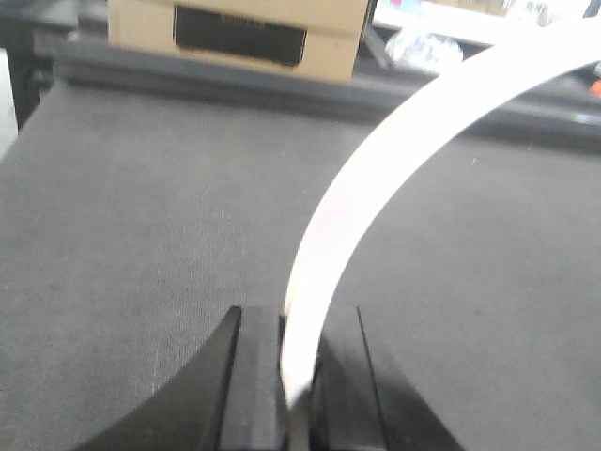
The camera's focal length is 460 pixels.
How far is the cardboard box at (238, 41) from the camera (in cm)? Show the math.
Actual span ≈ 45.0 cm
Opposite edges: (110, 41), (358, 41)
Span in pixels = 358 - 110 = 248 px
Depth = focal length · actual span / span in pixels = 460 · 45.0 / 248 = 83.5 cm
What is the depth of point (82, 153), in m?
0.673
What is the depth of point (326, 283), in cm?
9.6
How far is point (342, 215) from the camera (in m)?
0.091
